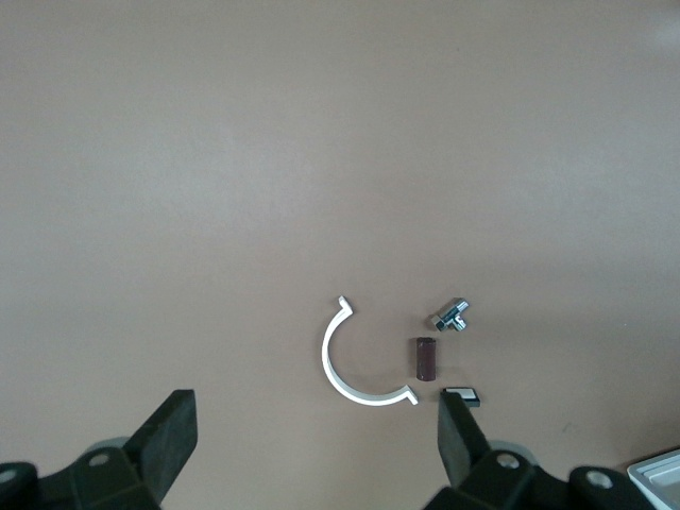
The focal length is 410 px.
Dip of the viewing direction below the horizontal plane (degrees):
84
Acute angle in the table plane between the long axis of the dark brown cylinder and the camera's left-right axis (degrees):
90
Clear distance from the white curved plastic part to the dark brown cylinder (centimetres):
2.1
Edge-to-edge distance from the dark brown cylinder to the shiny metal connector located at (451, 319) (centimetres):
1.7
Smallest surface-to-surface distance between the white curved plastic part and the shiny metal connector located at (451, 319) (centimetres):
9.4
